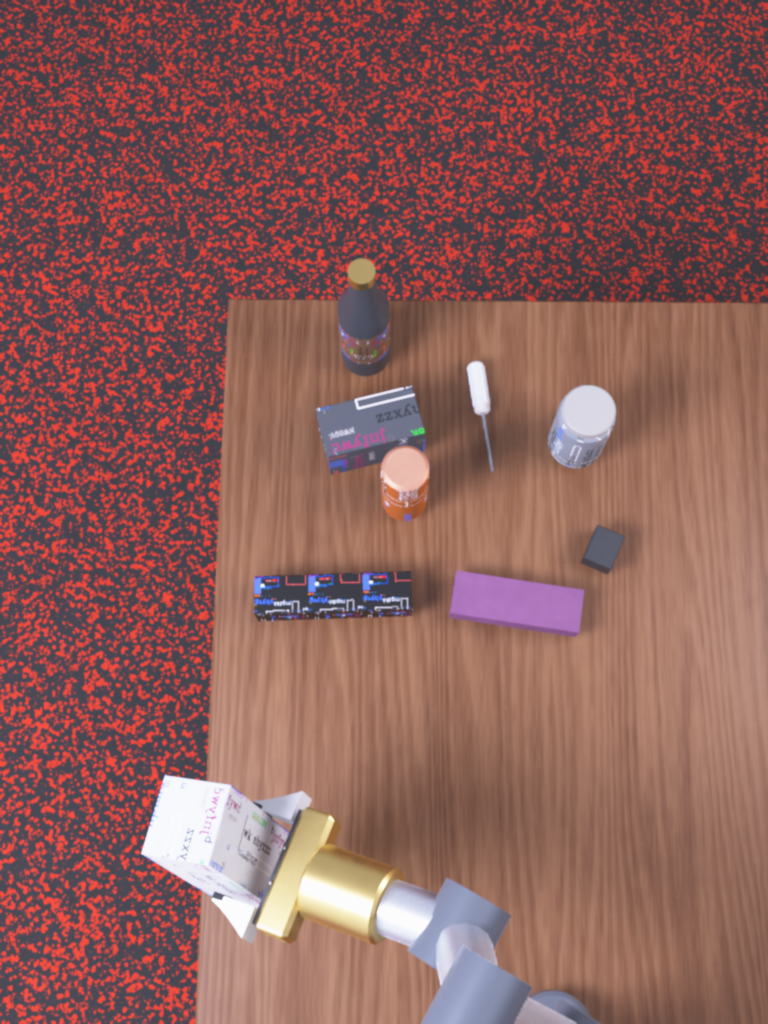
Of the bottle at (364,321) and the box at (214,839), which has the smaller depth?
The box
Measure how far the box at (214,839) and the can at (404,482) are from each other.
0.47 metres
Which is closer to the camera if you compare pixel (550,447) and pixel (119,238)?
Pixel (550,447)
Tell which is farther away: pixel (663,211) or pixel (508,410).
Pixel (663,211)
